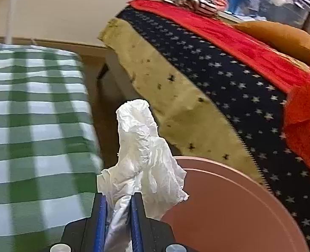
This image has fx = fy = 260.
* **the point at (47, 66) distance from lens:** 17.5 inches
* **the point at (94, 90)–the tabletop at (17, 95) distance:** 37.7 inches
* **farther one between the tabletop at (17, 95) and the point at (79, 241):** the tabletop at (17, 95)
